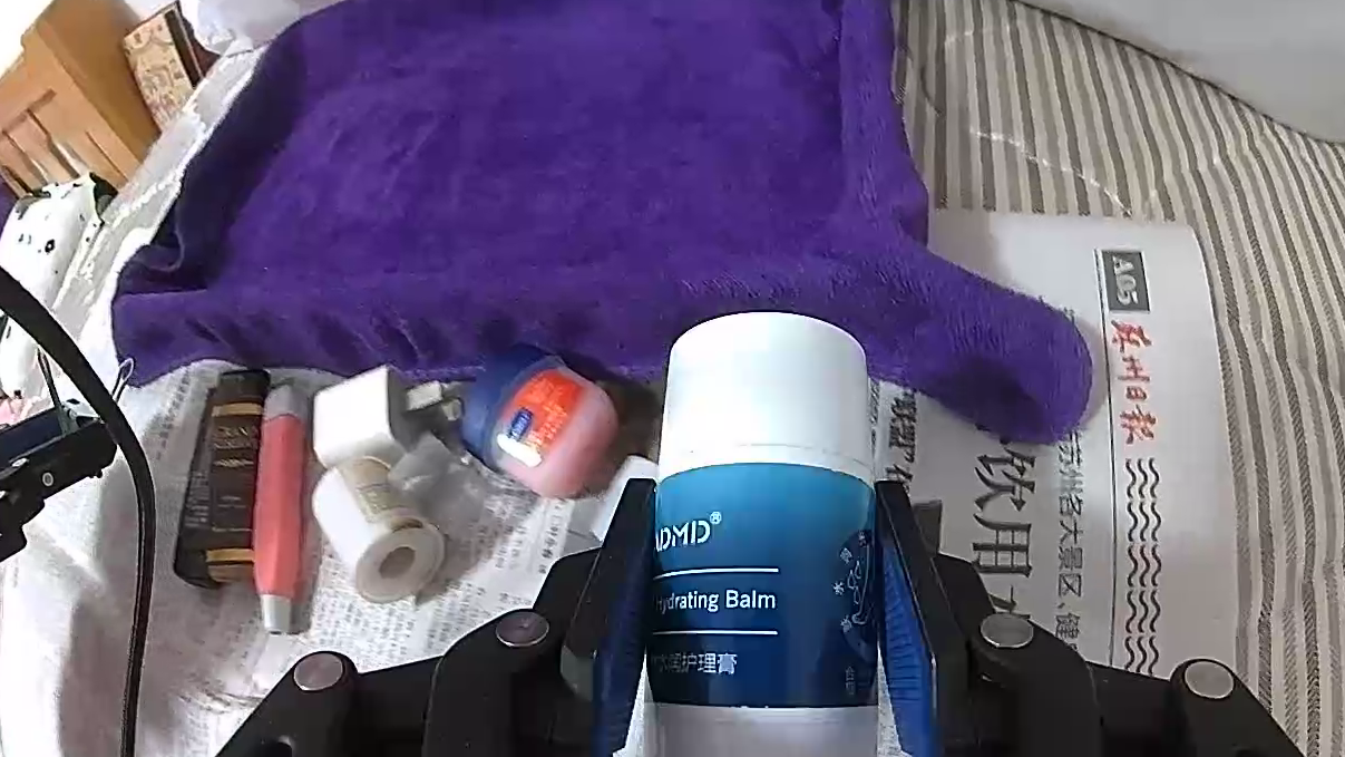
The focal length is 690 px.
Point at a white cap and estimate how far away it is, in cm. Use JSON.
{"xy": [760, 384], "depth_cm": 10.7}
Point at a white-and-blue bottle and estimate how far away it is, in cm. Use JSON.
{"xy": [760, 650], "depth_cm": 8.6}
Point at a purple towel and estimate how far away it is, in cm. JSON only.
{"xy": [586, 147], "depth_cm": 24.3}
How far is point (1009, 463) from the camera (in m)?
0.163
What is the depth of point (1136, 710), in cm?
6.3
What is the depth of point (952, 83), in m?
0.243
